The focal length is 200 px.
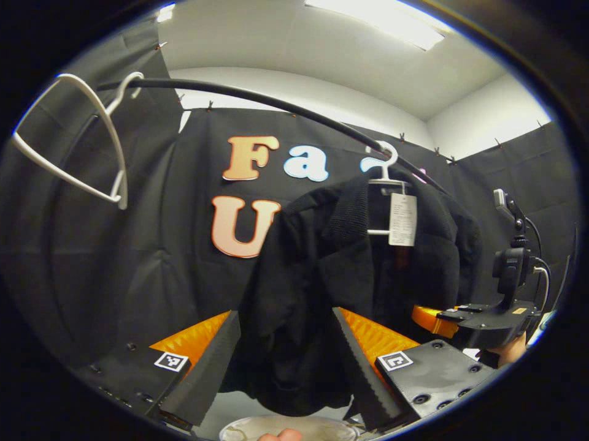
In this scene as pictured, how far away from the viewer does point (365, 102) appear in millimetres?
1403

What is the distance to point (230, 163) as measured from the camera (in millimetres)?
896

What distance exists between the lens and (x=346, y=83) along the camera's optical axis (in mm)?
1409

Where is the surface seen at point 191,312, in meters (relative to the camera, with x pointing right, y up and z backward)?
(-0.538, -0.548, -0.822)

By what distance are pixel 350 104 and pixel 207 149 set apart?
1277mm

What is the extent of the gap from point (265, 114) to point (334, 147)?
0.452m

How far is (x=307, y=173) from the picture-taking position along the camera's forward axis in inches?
37.26

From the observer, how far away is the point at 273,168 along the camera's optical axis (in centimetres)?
92.6

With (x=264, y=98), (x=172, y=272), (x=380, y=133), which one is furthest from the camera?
(x=380, y=133)

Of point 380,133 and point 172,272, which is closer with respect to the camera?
point 172,272

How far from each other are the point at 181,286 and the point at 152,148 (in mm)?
777

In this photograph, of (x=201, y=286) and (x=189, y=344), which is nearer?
(x=189, y=344)

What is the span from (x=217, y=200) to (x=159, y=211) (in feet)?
0.994

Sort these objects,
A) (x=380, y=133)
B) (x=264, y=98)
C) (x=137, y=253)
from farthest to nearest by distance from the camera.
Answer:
1. (x=380, y=133)
2. (x=137, y=253)
3. (x=264, y=98)

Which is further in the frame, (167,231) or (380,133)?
(380,133)

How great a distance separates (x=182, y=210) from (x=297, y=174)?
0.598 meters

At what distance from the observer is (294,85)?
1.316m

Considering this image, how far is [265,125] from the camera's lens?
965mm

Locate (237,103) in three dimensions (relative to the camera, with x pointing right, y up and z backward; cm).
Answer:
(-34.4, 83.2, -97.7)

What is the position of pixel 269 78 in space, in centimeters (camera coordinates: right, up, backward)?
(-19.6, 142.3, -128.6)

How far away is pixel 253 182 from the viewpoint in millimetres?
902

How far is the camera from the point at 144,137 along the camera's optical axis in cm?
58.9

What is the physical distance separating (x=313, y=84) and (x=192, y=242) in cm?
173.4
